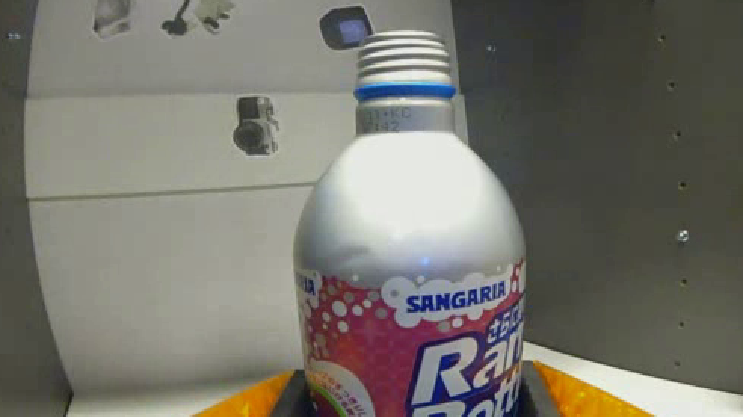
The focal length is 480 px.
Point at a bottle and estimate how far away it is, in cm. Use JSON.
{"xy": [408, 251], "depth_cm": 9.6}
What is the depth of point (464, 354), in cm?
9.8
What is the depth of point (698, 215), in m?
0.233
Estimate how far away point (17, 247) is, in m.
0.213
